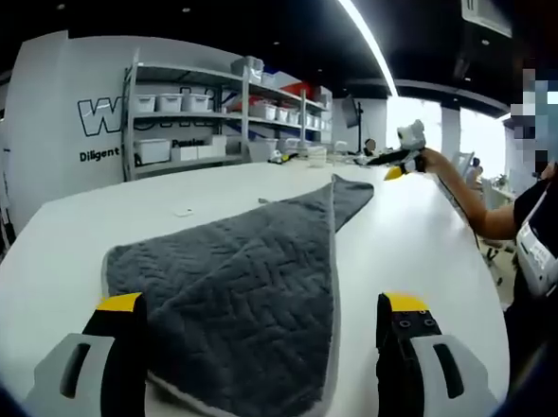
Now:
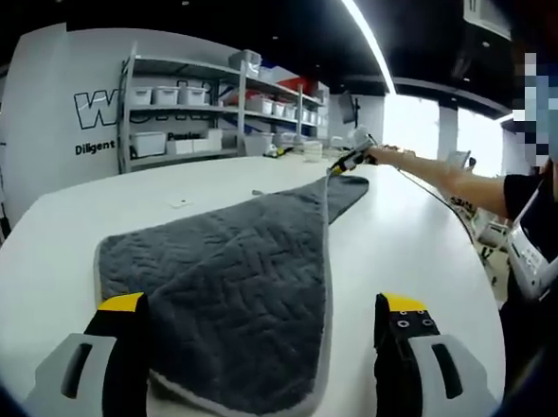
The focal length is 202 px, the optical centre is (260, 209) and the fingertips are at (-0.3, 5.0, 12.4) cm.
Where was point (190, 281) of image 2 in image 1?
[199, 293]
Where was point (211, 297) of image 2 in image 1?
[219, 308]
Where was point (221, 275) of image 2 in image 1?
[228, 287]
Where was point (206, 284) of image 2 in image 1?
[214, 295]
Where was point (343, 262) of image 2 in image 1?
[350, 270]
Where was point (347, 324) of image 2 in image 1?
[353, 331]
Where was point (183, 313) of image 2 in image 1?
[191, 325]
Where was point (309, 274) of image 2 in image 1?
[316, 284]
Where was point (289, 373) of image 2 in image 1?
[298, 382]
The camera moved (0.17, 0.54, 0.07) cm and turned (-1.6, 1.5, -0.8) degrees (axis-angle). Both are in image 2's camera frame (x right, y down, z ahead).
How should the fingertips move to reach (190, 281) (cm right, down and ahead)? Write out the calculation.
In image 1: (199, 293)
Lens distortion: small
Corrected for the turn = (199, 293) rotated by (1.6, -1.5, 0.8) degrees = (193, 286)
Disparity in y = 286 - 281 = 5 px, too small to triangulate
Depth by eye ≈ 15.7 cm
Right of the camera ≈ -5.9 cm
Down from the camera ≈ 6.1 cm
Offset = (right, down, depth) - fingertips = (-5.9, 6.1, 15.7) - (-0.3, 5.0, 12.4) = (-5.6, 1.1, 3.3) cm
Would closing now pinch that exact spot? no
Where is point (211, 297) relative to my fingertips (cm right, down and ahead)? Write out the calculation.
In image 1: (219, 308)
Lens distortion: too large to triangulate
Depth by eye ≈ 15.3 cm
Right of the camera ≈ -4.1 cm
Down from the camera ≈ 7.3 cm
Offset = (right, down, depth) - fingertips = (-4.1, 7.3, 15.3) - (-0.3, 5.0, 12.4) = (-3.8, 2.3, 2.9) cm
Would closing now pinch that exact spot? no
